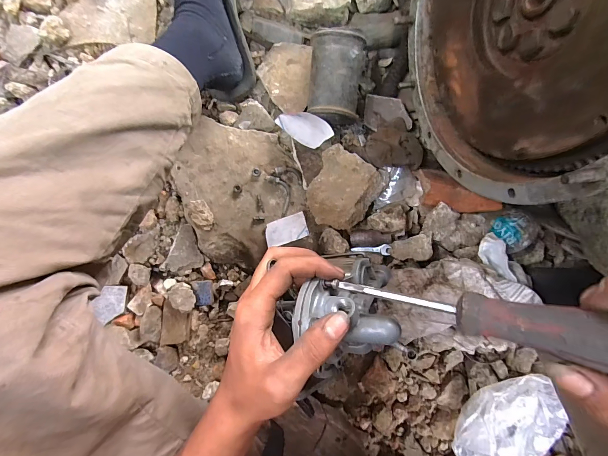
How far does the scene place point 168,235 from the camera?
502mm

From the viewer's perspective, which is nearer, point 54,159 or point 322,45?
point 54,159

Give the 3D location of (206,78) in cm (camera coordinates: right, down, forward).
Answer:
(-13.0, -20.1, 41.1)

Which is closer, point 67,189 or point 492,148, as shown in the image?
point 67,189

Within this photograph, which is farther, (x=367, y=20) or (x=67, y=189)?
(x=367, y=20)

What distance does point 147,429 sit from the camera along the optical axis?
240mm

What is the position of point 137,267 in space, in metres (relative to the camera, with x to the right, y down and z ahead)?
(-0.264, 0.062, 0.483)

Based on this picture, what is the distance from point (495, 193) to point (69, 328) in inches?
14.98

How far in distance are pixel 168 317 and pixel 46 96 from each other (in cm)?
35.4

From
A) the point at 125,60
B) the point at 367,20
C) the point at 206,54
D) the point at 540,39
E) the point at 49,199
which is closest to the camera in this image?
the point at 49,199

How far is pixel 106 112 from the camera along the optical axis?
10.39 inches

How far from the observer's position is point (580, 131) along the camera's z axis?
238 mm

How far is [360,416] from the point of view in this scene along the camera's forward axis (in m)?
0.523

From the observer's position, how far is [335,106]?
0.438 meters

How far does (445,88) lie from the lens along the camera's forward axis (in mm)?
389

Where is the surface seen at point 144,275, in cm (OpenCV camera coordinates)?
(-25.2, 7.5, 48.2)

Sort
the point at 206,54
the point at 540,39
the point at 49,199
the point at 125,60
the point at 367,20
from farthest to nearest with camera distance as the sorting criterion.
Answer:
1. the point at 367,20
2. the point at 206,54
3. the point at 125,60
4. the point at 540,39
5. the point at 49,199

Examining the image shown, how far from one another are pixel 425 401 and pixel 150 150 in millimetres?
567

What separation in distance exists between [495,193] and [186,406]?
14.43 inches

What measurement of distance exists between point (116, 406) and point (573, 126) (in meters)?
0.399

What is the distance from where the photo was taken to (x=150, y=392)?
0.819 feet

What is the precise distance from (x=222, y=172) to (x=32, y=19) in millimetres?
385

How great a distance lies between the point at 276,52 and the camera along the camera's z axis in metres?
0.495
